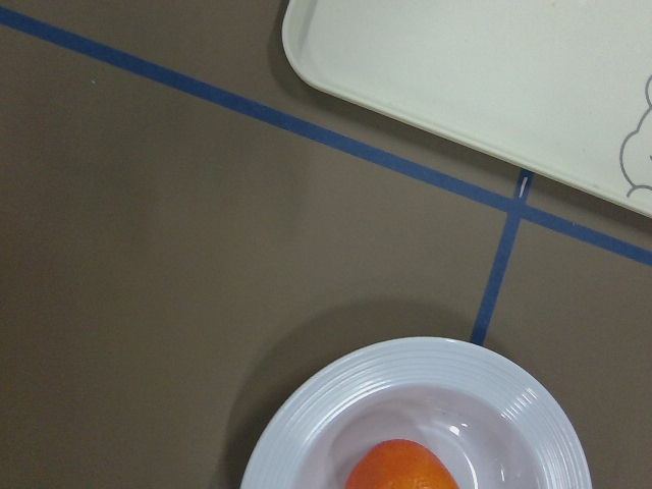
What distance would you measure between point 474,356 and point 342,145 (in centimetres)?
15.7

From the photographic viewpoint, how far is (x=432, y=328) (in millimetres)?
320

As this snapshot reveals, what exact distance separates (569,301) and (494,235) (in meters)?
0.072

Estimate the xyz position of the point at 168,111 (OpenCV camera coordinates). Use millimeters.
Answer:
(-100, -86, 301)

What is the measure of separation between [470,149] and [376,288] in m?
0.116

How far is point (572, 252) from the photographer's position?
33.5 centimetres

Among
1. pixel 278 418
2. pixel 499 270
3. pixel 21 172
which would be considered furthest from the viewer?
pixel 499 270

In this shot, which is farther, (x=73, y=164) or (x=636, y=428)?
(x=636, y=428)

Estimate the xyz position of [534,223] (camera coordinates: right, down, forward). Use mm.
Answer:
(145, -17, 331)

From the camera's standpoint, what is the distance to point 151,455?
29.6cm

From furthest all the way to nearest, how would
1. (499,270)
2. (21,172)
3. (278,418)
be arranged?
(499,270) → (21,172) → (278,418)

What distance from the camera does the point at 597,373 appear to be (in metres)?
0.336

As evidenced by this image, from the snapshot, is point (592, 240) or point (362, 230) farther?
point (592, 240)

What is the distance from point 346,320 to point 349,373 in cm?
4.6

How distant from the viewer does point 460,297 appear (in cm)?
32.3

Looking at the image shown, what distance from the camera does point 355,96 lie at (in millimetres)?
304

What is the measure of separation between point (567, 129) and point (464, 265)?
4.79 inches

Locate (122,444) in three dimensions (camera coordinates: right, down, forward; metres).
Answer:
(-0.127, 0.123, 0.294)

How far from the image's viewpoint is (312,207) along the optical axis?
0.312 metres

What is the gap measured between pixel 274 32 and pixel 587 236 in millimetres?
258

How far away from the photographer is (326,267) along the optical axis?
12.28 inches

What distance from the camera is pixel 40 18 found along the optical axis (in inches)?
11.51

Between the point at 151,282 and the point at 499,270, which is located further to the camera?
the point at 499,270
